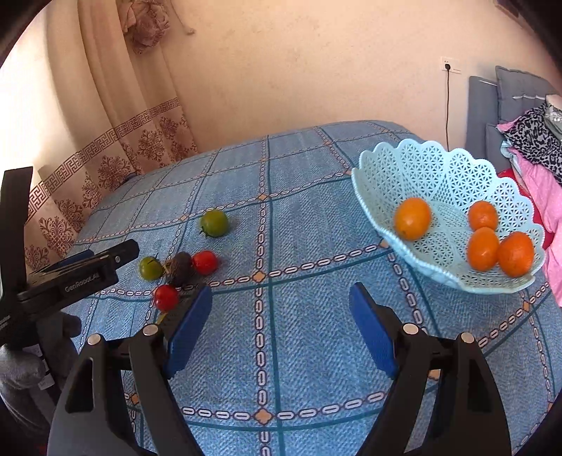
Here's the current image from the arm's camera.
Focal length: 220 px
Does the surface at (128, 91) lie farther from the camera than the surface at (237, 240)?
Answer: yes
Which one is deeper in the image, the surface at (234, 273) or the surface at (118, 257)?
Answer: the surface at (234, 273)
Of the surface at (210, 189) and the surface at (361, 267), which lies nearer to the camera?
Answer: the surface at (361, 267)
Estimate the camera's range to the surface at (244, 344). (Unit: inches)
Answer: 6.2 inches
